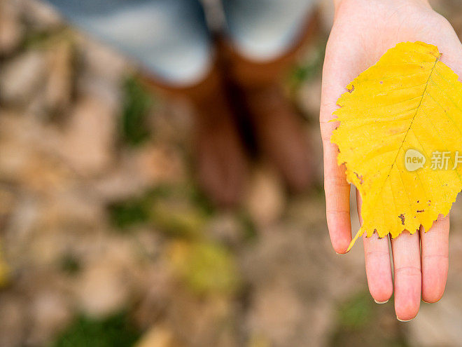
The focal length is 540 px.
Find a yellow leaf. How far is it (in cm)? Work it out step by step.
Location: (405, 139)
Edge pixels: (395, 236), (411, 43)
Size in the image = √((411 − 395)² + (236 − 43)²) = 194 px
Actual size ≈ 10.8 cm
Distance from the camera = focal length × actual size / size in the image = 540 × 10.8 / 194 = 30.1 cm
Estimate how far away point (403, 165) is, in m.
0.30
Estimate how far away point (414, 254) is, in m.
0.30
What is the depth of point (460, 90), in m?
0.30
